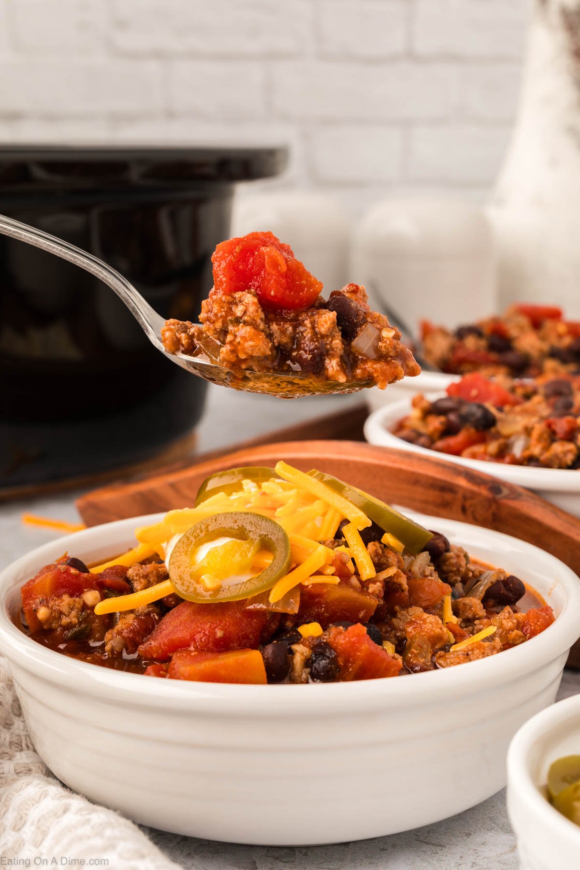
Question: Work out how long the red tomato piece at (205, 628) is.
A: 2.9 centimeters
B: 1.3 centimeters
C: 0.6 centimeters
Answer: A

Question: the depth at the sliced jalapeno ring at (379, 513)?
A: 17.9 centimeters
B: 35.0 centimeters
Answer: B

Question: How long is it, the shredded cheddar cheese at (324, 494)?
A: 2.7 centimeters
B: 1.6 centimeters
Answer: A

